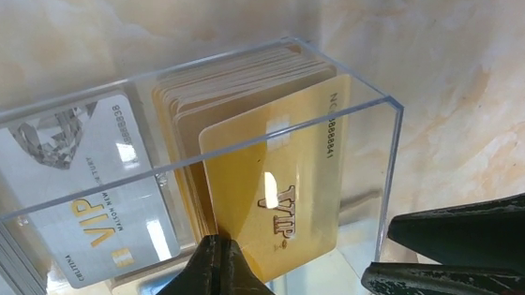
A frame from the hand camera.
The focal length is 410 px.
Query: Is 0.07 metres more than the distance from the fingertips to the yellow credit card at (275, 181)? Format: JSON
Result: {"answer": true}
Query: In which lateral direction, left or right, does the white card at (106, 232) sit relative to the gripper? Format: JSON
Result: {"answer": "left"}
